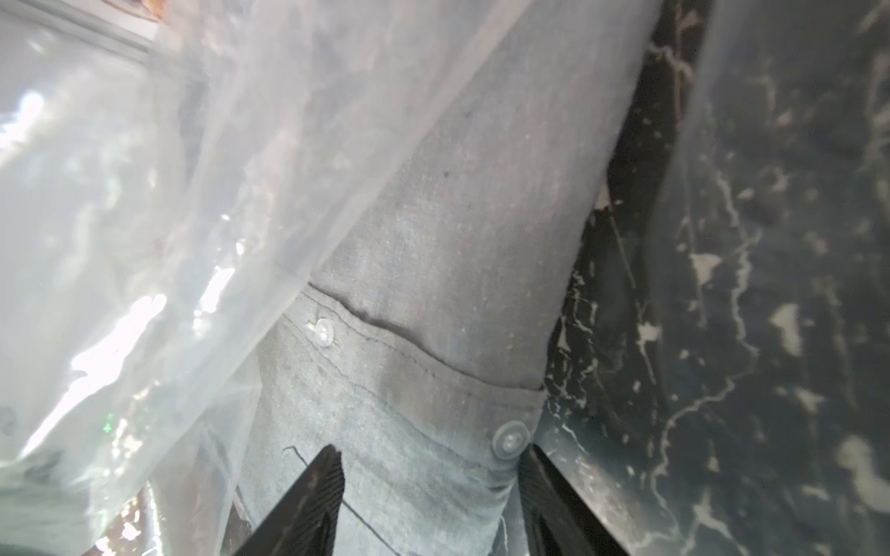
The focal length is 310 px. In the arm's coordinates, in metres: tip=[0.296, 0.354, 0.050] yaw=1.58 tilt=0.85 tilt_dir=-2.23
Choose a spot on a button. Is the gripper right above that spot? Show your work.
Button: pixel (511, 439)
Spot straight below the gripper: (445, 452)
Error right in the image ≈ 0.019 m
Error up in the image ≈ 0.007 m
Image right, in the arm's axes = (cos(yaw), sin(yaw)) = (cos(1.58), sin(1.58)) = (-0.009, 1.000)
Image up, in the arm's axes = (-sin(yaw), cos(yaw)) = (-1.000, -0.009)
Move = error right × image right + error up × image up = 0.019 × (-0.009, 1.000) + 0.007 × (-1.000, -0.009) = (-0.007, 0.019) m
New position = tip + move = (0.296, 0.354) + (-0.007, 0.019) = (0.289, 0.373) m
Distance to move = √((-0.007)² + 0.019²) = 0.02025 m
Lined up (within 0.02 m)? 0.02025 ≥ 0.02, so no
